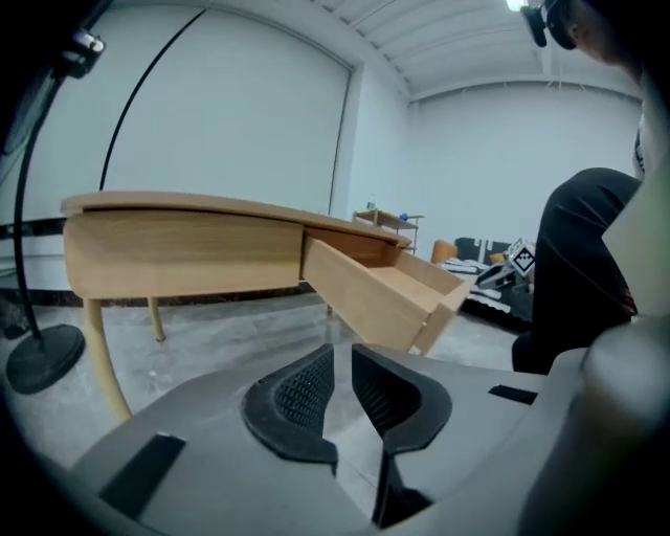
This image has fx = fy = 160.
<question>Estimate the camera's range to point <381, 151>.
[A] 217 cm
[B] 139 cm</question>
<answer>[B] 139 cm</answer>
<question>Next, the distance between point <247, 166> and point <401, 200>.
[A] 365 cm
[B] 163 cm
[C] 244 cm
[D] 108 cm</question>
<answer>[B] 163 cm</answer>
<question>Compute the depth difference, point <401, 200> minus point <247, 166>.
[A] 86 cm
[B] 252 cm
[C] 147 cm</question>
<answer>[A] 86 cm</answer>
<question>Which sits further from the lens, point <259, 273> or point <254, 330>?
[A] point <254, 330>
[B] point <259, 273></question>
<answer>[A] point <254, 330></answer>
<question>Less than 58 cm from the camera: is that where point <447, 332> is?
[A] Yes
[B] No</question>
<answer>[B] No</answer>
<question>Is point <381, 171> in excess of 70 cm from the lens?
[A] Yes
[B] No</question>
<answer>[A] Yes</answer>
